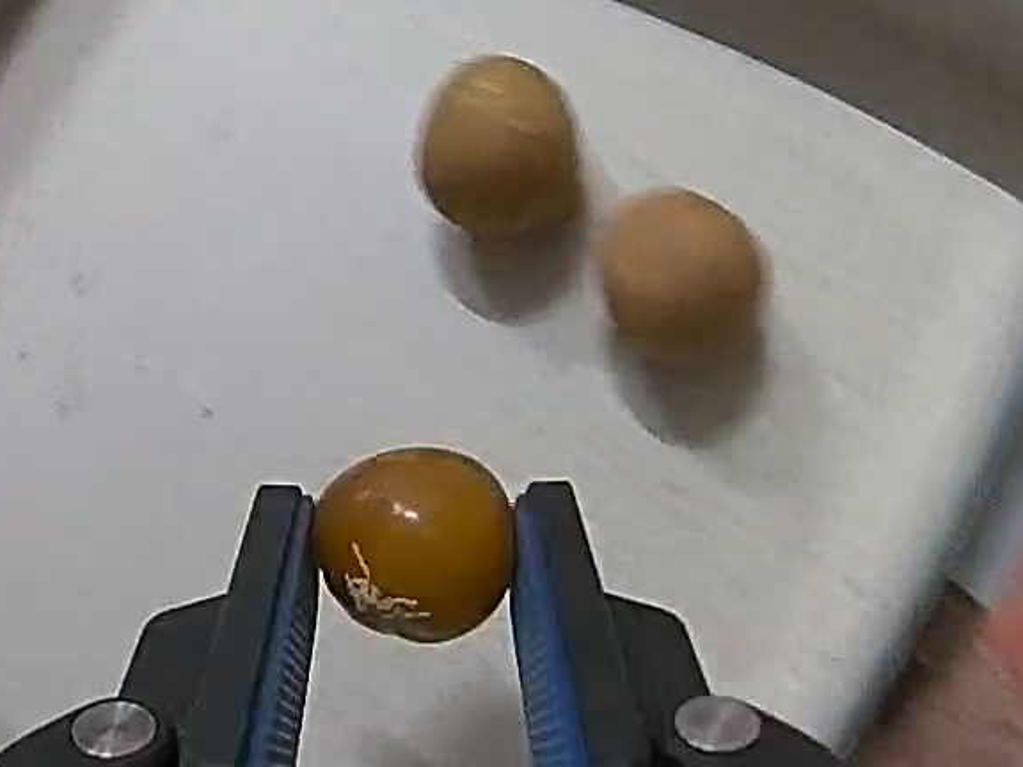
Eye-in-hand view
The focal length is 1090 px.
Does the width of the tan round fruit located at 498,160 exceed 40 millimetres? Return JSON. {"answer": false}
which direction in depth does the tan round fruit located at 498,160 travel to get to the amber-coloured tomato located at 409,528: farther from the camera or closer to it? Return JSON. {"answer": "closer"}
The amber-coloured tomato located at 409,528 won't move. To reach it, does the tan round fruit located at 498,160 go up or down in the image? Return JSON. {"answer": "down"}
